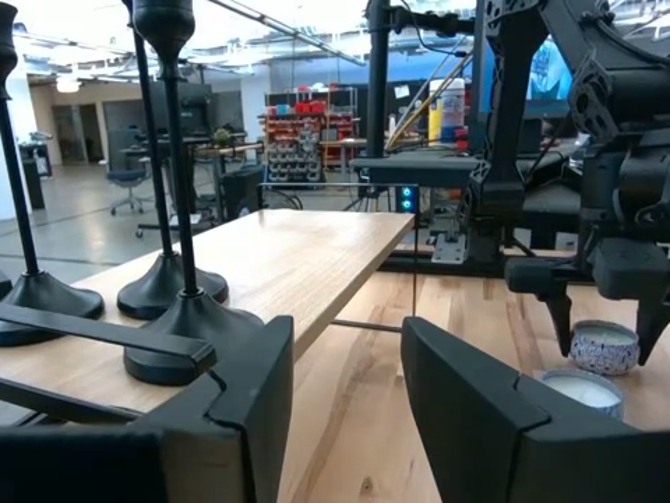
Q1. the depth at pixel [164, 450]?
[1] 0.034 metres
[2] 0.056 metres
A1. 1

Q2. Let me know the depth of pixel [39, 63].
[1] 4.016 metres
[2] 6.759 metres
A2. 1

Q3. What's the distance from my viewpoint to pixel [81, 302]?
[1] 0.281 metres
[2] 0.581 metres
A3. 1

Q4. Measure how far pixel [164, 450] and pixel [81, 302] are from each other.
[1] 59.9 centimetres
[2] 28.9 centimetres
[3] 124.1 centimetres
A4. 2

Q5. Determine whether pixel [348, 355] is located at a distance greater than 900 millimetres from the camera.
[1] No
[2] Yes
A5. 1

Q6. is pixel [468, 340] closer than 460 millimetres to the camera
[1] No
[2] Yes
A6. 1

